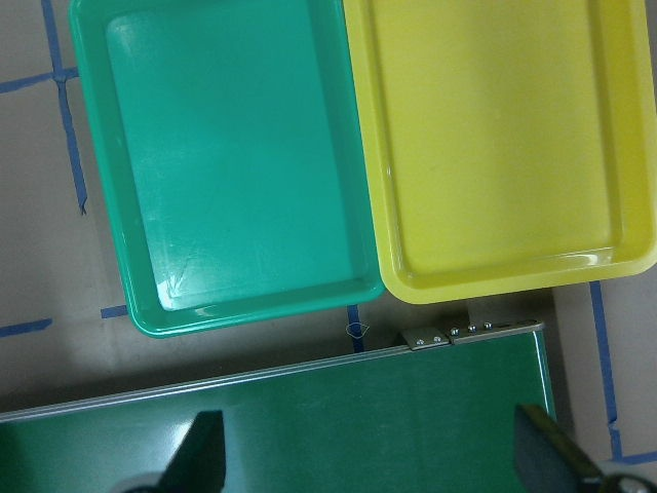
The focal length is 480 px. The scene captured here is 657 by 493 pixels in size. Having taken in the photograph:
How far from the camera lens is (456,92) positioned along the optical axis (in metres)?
0.452

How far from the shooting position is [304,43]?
1.483 ft

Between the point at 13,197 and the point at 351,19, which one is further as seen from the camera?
the point at 13,197

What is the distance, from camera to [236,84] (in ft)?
1.495

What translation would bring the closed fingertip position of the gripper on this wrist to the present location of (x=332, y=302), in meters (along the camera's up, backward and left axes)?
(0.005, -0.285, 0.010)

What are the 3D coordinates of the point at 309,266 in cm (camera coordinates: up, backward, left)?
(-1.9, -46.5, 2.1)

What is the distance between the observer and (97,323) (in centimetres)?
47.7

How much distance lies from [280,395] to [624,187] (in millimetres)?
370

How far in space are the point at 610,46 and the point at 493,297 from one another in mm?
256

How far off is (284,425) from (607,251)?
34.1cm

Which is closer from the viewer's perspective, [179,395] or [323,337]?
[179,395]

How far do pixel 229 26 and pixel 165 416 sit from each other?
0.360m

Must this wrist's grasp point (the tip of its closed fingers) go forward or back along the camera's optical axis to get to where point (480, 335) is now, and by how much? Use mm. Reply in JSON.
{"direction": "forward", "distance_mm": 241}

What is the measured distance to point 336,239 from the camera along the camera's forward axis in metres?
0.463

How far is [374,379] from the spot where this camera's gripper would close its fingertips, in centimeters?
25.1

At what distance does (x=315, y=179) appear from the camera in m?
0.460

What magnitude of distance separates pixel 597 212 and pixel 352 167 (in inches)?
9.39

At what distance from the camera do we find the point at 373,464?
409 mm

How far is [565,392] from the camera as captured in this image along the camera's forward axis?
18.50 inches

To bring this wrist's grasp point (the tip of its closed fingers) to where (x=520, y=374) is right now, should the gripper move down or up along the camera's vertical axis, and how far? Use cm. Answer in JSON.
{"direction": "down", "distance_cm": 5.0}

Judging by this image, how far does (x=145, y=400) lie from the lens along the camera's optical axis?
410 mm

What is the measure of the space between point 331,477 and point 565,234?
311 mm

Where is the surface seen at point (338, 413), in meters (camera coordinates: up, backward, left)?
(-0.142, -0.407, -0.006)

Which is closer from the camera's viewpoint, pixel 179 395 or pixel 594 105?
pixel 179 395

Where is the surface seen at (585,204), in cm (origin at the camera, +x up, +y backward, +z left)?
(4.0, -45.6, -24.4)
